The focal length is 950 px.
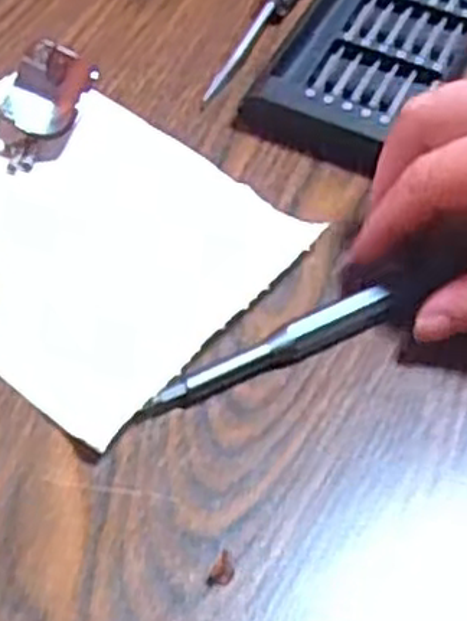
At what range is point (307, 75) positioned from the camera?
13.60 inches

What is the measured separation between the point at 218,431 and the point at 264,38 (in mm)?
175

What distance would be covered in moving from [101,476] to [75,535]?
18 mm

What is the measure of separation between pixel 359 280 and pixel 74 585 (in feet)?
0.43

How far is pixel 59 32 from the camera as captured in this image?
373 mm

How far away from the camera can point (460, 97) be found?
274 mm

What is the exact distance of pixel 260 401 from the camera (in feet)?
0.92

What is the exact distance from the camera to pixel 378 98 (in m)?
0.34

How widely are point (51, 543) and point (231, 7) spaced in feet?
0.79

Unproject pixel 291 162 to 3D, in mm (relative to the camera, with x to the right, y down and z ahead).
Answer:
(20, -53, 336)

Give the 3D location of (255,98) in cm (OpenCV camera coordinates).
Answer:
(0.8, -7.5, 33.4)

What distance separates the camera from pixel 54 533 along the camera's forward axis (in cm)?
25.0

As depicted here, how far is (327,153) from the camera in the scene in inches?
13.28

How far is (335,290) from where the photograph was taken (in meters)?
0.31

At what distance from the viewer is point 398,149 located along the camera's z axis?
0.29 meters

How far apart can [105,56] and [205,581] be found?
0.677 ft

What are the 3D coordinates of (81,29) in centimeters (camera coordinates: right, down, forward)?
(-6.0, -11.1, 37.2)

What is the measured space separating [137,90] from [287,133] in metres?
0.06
